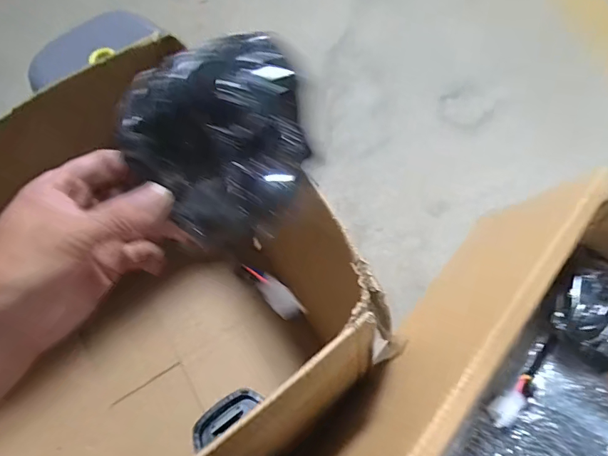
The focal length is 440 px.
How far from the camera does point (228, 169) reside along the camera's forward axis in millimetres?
269

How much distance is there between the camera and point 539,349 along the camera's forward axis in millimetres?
422

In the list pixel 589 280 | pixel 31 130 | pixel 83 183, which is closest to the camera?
pixel 83 183

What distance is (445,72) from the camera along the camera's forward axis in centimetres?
101.6

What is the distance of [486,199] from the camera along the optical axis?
84.6 cm

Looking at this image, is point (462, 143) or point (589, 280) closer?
point (589, 280)

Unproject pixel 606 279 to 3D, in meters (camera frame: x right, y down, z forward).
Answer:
(0.290, 0.049, 0.418)

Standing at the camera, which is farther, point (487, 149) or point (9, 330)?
point (487, 149)

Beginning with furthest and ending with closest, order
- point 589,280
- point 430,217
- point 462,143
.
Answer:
point 462,143 > point 430,217 > point 589,280

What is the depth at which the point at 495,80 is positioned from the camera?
1.005 m

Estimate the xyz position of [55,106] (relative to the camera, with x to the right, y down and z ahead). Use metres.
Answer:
(-0.306, -0.150, 0.538)

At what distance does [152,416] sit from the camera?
701 millimetres

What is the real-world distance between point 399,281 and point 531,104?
1.807 feet

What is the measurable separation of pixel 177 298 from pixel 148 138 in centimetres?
55.7

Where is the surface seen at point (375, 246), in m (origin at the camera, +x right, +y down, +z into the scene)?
(0.132, 0.034, 0.811)

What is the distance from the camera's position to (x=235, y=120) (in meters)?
0.255

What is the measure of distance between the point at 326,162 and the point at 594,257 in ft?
1.800

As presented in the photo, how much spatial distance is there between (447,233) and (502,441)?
0.467 m

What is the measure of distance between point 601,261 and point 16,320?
1.746 ft

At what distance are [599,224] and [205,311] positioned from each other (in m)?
0.603

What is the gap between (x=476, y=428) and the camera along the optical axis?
0.392 m

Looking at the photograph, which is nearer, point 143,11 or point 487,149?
point 487,149

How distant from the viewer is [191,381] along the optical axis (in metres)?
0.741
